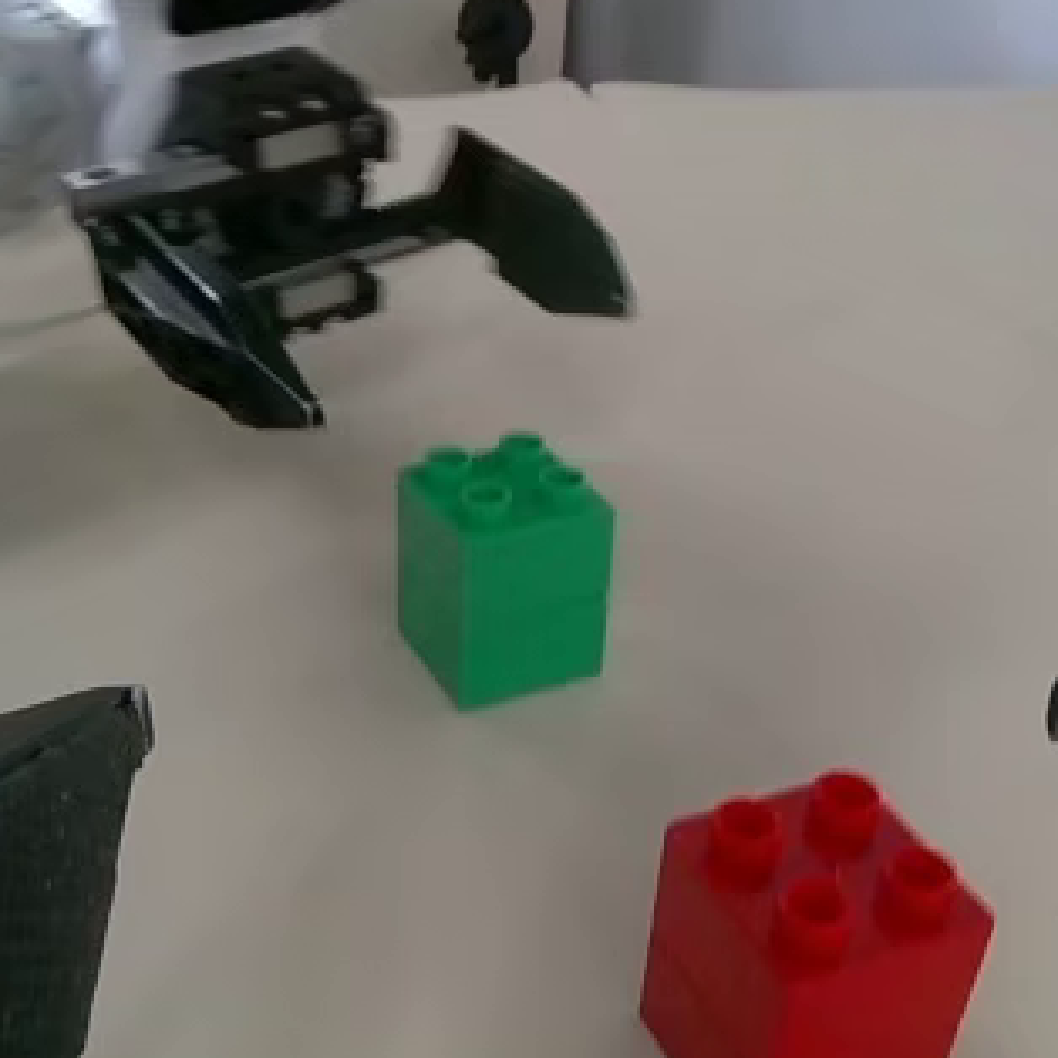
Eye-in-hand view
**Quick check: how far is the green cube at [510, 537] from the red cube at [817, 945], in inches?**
about 4 inches

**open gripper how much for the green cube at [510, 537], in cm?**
about 4 centimetres

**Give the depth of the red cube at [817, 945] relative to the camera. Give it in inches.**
about 6 inches

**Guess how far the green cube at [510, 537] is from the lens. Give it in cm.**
about 24 centimetres

